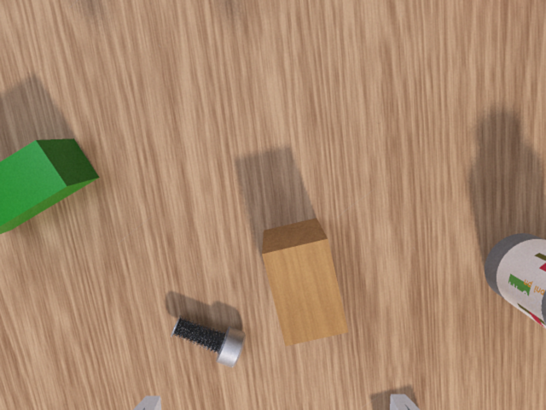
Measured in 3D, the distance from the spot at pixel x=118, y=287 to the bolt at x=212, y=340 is 77 millimeters.
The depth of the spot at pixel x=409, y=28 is 244 millimeters.
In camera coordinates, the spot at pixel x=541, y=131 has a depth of 256 millimeters.
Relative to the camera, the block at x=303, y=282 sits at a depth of 219 millimeters.
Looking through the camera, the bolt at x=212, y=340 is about 263 millimeters away.
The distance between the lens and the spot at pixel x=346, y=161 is 259 millimeters.
